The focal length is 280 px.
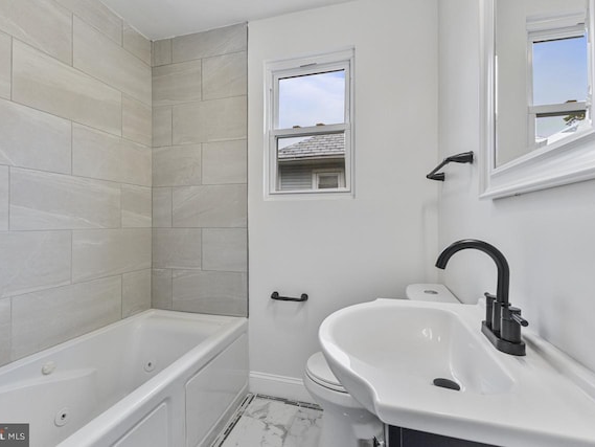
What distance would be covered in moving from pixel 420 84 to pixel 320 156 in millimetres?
755

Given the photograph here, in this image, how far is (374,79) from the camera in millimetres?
1812

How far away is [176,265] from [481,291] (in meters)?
1.96

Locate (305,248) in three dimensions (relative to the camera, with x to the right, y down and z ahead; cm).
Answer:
(5, 17, 191)

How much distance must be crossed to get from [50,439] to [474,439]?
1.82 m

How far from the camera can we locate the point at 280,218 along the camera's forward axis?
77.0 inches

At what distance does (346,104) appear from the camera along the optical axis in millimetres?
1928

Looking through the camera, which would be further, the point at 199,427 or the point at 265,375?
the point at 265,375

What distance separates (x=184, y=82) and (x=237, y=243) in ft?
4.30

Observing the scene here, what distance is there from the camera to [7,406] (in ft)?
3.96

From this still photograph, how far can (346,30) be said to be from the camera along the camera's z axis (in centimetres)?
185

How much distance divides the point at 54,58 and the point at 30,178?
0.69 meters

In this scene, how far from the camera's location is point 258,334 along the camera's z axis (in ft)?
6.55

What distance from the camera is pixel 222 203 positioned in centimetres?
205

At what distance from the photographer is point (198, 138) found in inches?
82.8

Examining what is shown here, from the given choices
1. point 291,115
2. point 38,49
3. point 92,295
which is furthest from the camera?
point 291,115

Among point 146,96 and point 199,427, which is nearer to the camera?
point 199,427

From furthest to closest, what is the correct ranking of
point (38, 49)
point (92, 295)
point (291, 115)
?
1. point (291, 115)
2. point (92, 295)
3. point (38, 49)

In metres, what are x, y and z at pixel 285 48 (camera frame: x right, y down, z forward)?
(-0.08, -1.22, 1.96)

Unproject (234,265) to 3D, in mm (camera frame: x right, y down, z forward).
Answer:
(-458, 303, 2034)

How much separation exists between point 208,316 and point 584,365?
77.4 inches

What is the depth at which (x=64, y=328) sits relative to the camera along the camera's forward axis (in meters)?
1.57
